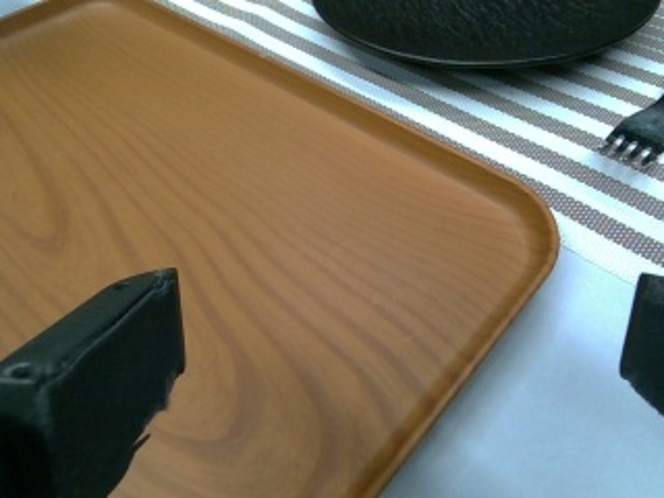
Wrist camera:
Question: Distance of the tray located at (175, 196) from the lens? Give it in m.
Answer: 0.212 m

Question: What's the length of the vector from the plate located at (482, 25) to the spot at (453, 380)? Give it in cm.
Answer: 22.0 cm

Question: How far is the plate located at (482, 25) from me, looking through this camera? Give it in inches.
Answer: 10.4 in

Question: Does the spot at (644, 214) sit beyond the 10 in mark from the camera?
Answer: no

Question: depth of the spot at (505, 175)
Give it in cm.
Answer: 18.3 cm

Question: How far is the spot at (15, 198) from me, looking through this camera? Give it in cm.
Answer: 22.3 cm

